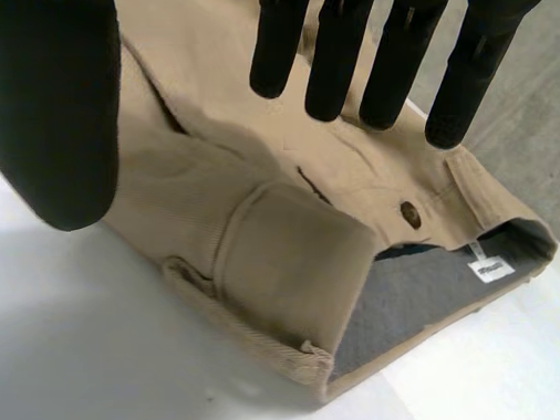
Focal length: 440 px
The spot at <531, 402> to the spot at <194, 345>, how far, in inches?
7.5

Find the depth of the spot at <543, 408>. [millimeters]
238

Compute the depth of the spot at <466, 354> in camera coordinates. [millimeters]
232

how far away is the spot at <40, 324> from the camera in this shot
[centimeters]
14.3

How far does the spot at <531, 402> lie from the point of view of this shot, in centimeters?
23.5

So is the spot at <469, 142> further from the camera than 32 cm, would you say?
Yes

